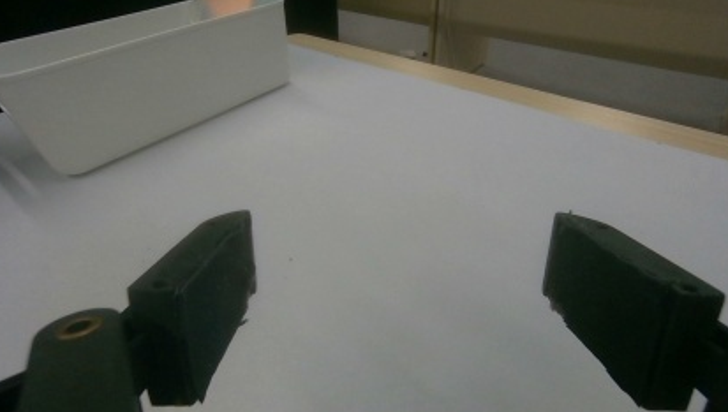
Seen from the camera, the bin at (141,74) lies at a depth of 13.0 in.
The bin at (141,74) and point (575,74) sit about 87.6 in from each other.
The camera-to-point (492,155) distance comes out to 13.1 in.
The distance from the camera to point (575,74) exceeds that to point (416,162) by 66.8 in.
